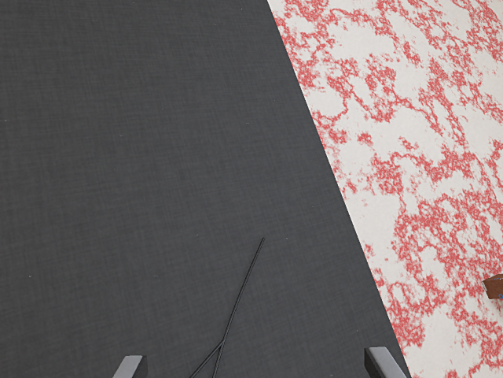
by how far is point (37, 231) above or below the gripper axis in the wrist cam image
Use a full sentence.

According to the wrist camera, point (37, 231) sits relative to the claw's center line at 2.7 centimeters up.

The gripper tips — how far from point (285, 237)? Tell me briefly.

Distance from the fingertips to point (285, 237): 24.3 centimeters.

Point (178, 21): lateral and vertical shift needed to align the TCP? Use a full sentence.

Getting the TCP in line with point (178, 21) takes 9.5 centimeters left and 26.5 centimeters up.

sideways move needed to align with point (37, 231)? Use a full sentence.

The sideways correction needed to align the end effector with point (37, 231) is 19.6 centimeters left.

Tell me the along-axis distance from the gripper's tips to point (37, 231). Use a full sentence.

In the pointing direction, the distance still to close between the jaws and point (37, 231) is 15.2 centimeters.

